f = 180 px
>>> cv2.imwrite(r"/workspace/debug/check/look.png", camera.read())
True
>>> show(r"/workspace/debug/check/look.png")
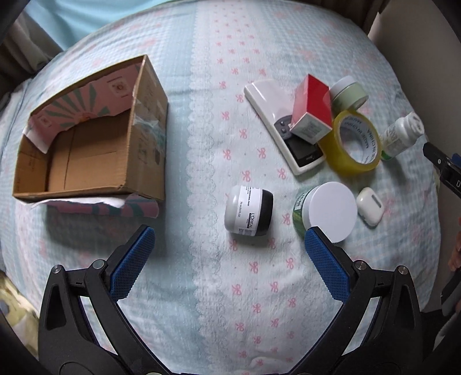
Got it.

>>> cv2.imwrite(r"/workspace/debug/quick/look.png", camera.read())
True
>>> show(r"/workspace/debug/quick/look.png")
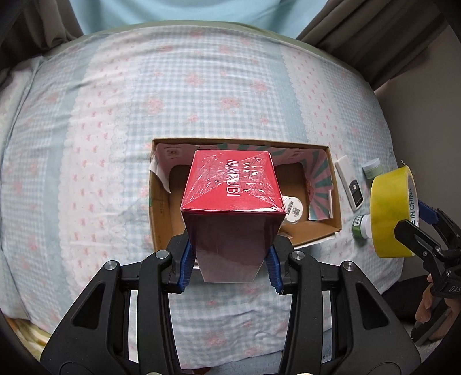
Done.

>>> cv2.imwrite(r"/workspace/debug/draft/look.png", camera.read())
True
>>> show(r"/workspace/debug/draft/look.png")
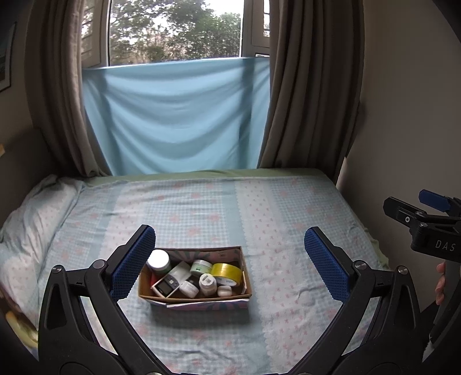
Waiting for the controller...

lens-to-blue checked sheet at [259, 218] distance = 80 cm
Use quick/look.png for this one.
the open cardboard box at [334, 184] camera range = 30 cm
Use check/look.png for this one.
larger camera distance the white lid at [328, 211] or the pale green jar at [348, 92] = the pale green jar
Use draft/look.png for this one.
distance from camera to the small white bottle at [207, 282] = 45 cm
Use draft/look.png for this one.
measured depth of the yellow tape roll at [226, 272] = 49 cm
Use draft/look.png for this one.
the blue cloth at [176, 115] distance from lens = 92 cm
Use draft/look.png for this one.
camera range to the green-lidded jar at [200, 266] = 53 cm
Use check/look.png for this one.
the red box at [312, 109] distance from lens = 19 cm
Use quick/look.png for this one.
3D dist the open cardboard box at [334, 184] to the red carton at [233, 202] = 30 cm
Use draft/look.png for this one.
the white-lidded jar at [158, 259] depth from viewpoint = 51 cm
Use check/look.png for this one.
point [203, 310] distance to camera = 19 cm
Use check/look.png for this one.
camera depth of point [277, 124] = 24 cm
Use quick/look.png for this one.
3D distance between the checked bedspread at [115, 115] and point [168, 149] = 22 cm
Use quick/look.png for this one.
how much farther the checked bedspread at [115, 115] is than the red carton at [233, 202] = 26 cm
